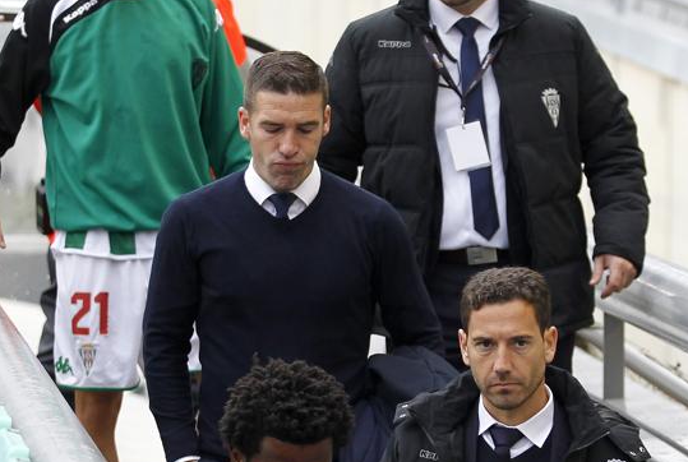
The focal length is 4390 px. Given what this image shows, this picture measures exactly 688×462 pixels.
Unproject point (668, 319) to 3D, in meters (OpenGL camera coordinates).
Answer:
(0.80, -0.22, -10.90)

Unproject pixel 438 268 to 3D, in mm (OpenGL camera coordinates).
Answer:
(238, -95, -11060)

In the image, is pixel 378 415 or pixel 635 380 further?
pixel 635 380

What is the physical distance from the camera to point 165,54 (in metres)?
11.0

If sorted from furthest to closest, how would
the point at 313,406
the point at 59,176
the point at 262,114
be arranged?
the point at 59,176 > the point at 262,114 > the point at 313,406

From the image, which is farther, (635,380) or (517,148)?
(635,380)

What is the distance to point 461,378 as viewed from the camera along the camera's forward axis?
358 inches

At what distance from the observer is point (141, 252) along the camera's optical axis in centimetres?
1116

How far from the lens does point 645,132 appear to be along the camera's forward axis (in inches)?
980

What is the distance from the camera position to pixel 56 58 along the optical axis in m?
11.0

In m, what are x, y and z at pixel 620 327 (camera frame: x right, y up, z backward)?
(0.75, -0.26, -11.89)

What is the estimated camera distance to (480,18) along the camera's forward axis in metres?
11.0

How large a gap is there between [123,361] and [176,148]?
1.89 ft

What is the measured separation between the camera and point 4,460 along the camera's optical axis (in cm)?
628

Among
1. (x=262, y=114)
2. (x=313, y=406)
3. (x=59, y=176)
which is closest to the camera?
(x=313, y=406)

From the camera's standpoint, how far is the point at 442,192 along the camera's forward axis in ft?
36.0

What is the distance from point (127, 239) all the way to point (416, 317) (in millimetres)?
1481

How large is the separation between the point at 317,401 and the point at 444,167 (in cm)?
375

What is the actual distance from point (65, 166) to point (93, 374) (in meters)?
0.55

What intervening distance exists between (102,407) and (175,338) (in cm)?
177

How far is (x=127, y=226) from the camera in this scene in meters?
11.1

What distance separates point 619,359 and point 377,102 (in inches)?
51.1
